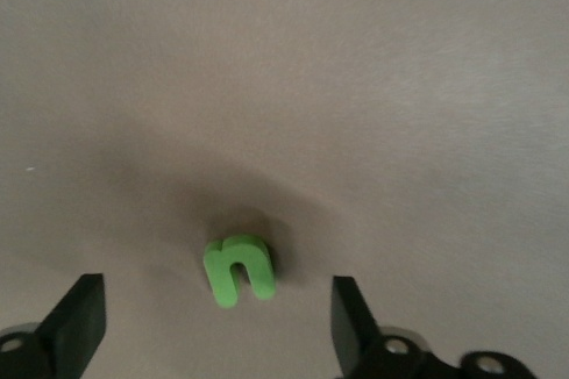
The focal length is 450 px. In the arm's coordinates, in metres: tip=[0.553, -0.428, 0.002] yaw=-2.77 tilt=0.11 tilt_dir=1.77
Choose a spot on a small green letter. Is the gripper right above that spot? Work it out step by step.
Small green letter: at (248, 250)
Going straight down, the gripper lands at: (217, 305)
Gap right in the picture ≈ 0.011 m
Gap up in the picture ≈ 0.023 m
Picture right, in the arm's axes = (cos(yaw), sin(yaw)) = (cos(-2.77), sin(-2.77)) = (-0.932, -0.363)
Picture up, in the arm's axes = (-sin(yaw), cos(yaw)) = (0.363, -0.932)
Move = gap right × picture right + gap up × picture up = 0.011 × (-0.932, -0.363) + 0.023 × (0.363, -0.932) = (-0.002, -0.025) m
Target = tip + move = (0.553, -0.428) + (-0.002, -0.025) = (0.551, -0.453) m
Length of the move = √((-0.002)² + (-0.025)²) = 0.025 m
Lined up (within 0.02 m)? 0.025 ≥ 0.02, so no
